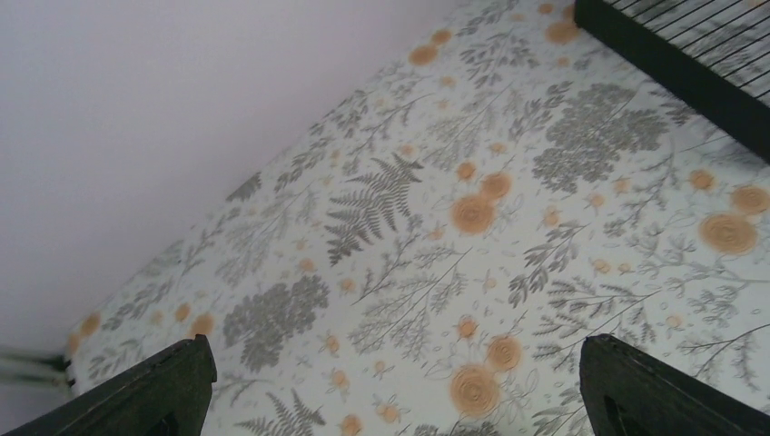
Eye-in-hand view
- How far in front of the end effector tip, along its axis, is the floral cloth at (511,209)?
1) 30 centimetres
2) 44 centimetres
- 1
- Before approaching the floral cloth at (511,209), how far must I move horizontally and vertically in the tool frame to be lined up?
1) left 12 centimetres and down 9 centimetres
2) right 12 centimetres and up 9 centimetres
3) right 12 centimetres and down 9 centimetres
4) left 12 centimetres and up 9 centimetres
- 3
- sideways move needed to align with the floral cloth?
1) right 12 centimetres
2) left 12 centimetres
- 1
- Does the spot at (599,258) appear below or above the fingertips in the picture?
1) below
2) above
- 2
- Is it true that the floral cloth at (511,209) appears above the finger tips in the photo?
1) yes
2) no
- 1
